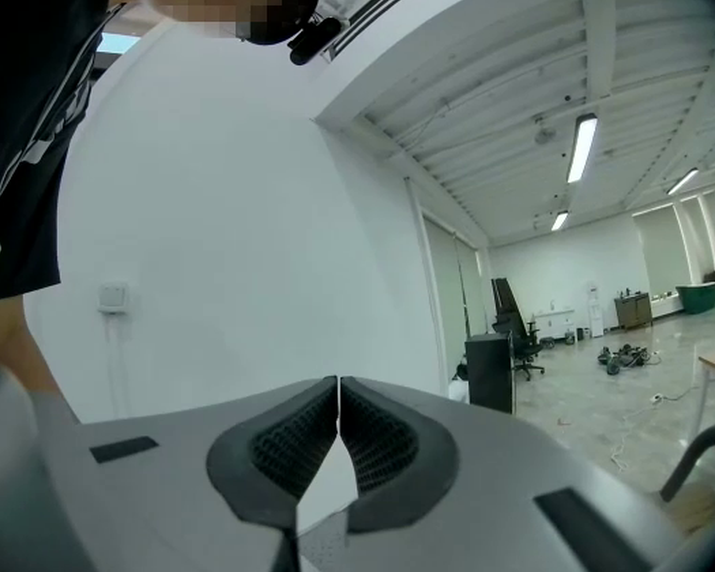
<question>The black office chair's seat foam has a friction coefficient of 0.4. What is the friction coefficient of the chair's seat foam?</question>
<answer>The seat foam's friction coefficient is 0.4.</answer>
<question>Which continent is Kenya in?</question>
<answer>Kenya is in Africa.</answer>
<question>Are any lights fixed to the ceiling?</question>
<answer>Yes, there are.</answer>
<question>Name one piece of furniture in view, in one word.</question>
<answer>Chair</answer>
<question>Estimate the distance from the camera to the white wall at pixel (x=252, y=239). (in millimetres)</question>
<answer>approx. 695 millimeters</answer>
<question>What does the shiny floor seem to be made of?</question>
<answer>Polished stone or tile</answer>
